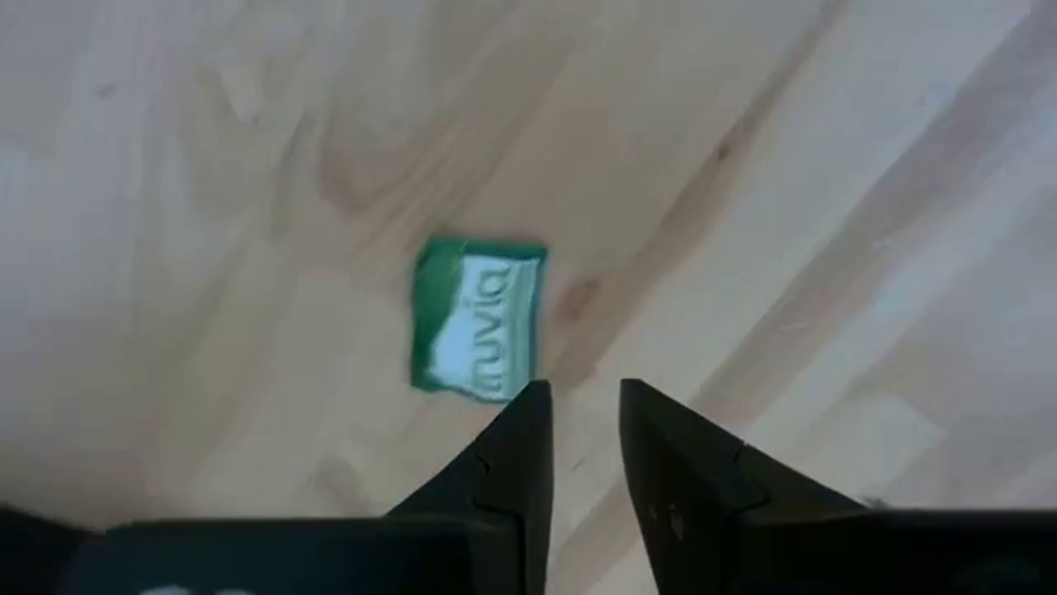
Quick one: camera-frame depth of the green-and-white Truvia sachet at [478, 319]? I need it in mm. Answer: Around 155 millimetres.
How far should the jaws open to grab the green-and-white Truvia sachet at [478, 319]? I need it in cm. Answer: Somewhere near 3.6 centimetres.
